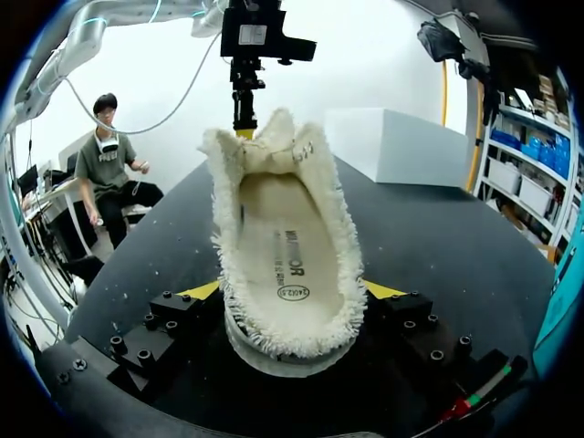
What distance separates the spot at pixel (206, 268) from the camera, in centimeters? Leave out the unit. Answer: 14.3
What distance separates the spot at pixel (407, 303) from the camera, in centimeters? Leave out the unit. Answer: 6.9
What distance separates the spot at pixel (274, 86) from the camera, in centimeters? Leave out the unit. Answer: 121.1
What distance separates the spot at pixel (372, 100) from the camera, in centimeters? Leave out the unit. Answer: 128.6
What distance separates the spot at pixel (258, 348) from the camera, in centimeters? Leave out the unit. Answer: 6.6
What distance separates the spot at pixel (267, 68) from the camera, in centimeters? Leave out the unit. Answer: 113.7
